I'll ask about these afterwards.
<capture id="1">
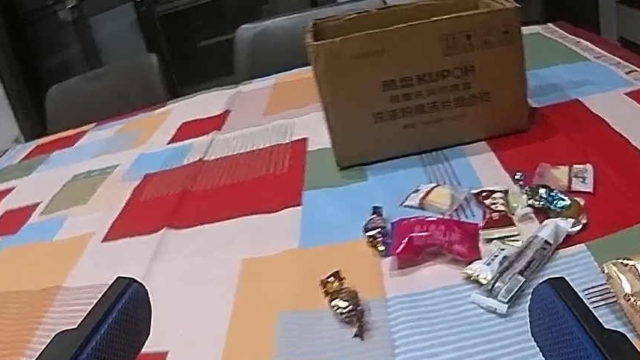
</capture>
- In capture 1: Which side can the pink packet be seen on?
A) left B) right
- B) right
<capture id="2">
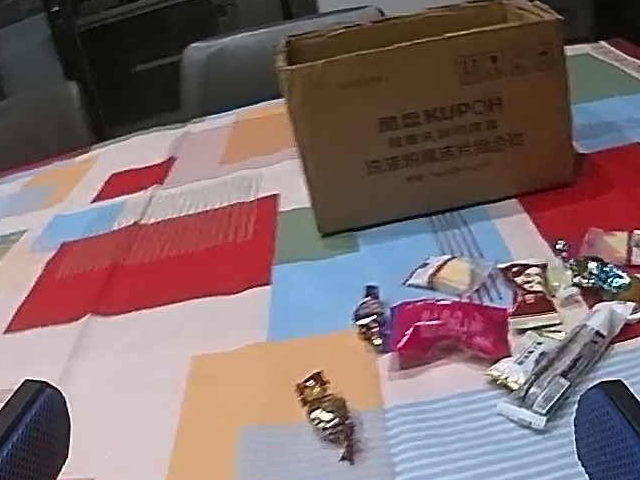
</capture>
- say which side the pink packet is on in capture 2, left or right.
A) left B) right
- B) right
